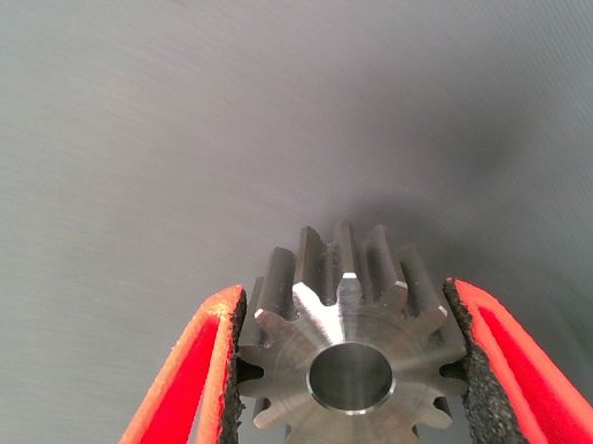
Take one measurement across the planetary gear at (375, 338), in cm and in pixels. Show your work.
Actual size ≈ 3.9 cm
Opposite edges: (239, 342), (462, 337)
Apparent size = √((462 - 239)² + (342 - 337)²) = 223 px
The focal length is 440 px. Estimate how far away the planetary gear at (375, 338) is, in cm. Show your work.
Distance from the camera = focal length · actual size / apparent size = 440 · 3.9 / 223 = 7.7 cm
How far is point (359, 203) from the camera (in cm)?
12.7
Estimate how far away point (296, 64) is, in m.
0.12
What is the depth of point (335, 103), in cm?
12.1
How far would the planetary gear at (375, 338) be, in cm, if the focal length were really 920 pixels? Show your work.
Distance from the camera = focal length · actual size / apparent size = 920 · 3.9 / 223 = 16.1 cm
